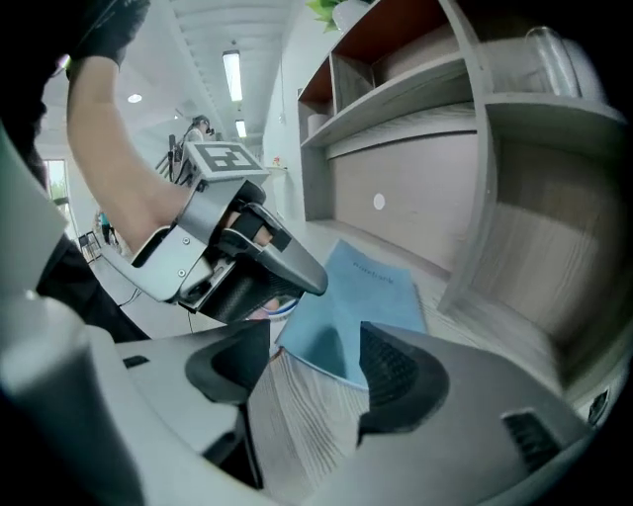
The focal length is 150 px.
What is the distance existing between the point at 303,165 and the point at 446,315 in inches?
26.16

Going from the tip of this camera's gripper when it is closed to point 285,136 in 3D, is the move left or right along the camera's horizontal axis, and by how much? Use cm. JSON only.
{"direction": "left", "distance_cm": 28.4}

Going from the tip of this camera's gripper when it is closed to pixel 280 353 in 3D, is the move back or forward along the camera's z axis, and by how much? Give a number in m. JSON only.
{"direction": "forward", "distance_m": 0.042}

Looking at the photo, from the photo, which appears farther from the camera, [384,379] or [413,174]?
[413,174]

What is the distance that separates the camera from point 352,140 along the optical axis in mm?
418

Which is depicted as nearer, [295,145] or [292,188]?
[295,145]

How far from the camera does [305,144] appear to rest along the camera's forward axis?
519 mm

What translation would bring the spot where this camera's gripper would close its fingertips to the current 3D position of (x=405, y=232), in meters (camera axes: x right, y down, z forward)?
(0.243, -0.096, 0.247)

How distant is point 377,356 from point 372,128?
48.6 cm

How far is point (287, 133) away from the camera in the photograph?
3.907 feet

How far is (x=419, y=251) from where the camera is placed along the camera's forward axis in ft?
1.051

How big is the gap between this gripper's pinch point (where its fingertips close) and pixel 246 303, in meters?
0.054

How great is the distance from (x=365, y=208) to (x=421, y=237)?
0.735 feet

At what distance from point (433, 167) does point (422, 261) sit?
0.209 metres

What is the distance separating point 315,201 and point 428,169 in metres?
0.476

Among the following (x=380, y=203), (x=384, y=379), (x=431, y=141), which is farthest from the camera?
(x=380, y=203)

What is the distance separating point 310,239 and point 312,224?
17.6 centimetres

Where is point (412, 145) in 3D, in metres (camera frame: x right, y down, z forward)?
(0.223, -0.235, 0.261)

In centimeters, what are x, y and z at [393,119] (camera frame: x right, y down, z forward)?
(18.5, -30.7, 25.9)

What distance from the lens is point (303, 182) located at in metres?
0.613

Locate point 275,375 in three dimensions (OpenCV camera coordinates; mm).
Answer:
(-41, 131, 125)

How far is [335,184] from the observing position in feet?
2.019

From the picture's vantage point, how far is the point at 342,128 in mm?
356

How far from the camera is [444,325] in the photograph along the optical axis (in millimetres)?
152

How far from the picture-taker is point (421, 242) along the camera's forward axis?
311 mm

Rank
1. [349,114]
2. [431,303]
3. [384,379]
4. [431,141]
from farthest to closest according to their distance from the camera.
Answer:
[349,114] > [431,141] > [431,303] > [384,379]

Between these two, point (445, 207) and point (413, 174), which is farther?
point (413, 174)
